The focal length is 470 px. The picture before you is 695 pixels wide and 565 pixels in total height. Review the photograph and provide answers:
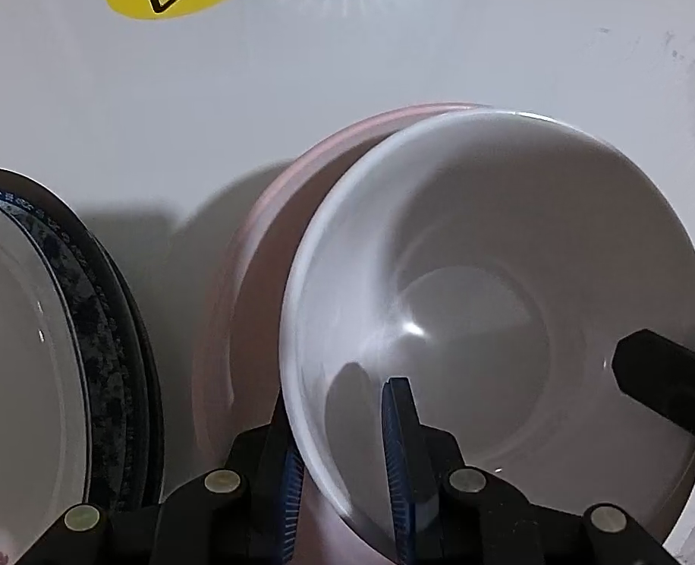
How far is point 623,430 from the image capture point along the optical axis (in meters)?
0.121

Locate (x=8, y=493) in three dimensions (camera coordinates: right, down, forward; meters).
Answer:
(-0.142, 0.089, 0.143)

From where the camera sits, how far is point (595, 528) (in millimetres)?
62

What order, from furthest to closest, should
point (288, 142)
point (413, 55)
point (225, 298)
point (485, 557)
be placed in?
point (413, 55)
point (288, 142)
point (225, 298)
point (485, 557)

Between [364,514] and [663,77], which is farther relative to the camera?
[663,77]

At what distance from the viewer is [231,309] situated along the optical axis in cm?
10.2

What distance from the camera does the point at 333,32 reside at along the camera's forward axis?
0.224 metres

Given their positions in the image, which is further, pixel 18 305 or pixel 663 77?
pixel 663 77

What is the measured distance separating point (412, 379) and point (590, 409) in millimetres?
62

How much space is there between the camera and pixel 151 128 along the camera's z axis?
198 millimetres

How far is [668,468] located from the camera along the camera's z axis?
0.331 ft

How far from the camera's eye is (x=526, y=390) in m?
0.154

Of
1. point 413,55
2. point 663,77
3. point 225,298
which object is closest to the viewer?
point 225,298

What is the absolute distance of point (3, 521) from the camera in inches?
5.41

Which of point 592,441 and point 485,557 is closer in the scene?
point 485,557

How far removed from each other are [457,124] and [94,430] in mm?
140

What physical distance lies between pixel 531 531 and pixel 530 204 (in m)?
0.096

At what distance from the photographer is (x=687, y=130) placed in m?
0.246

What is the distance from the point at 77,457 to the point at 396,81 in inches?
8.50

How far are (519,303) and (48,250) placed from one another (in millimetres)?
168

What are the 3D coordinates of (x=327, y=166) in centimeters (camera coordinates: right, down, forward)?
(-0.5, -2.9, 11.3)

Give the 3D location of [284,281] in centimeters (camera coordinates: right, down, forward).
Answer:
(-1.5, 0.0, 10.8)
